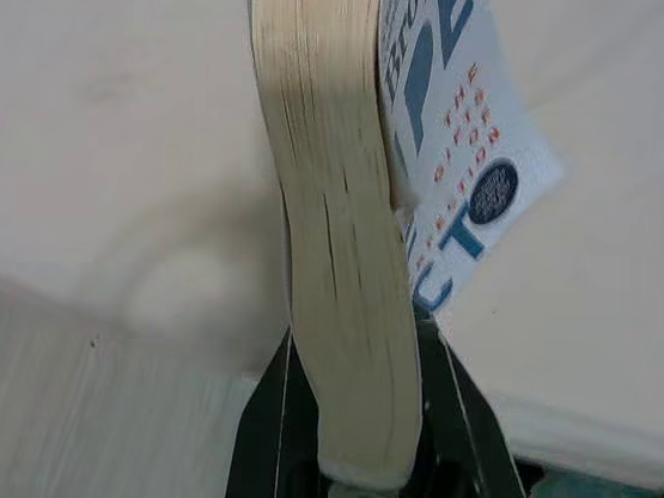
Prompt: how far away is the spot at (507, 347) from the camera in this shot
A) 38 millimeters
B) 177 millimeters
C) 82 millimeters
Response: B

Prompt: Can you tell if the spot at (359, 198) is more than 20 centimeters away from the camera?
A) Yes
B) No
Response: B

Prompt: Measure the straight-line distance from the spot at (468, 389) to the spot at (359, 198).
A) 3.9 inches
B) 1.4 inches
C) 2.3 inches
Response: B

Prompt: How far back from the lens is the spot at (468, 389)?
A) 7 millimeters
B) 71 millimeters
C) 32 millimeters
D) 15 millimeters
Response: B

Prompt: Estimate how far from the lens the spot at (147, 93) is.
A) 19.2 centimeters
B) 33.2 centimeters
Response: A

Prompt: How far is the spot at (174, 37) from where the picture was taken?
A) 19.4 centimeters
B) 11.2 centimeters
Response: A

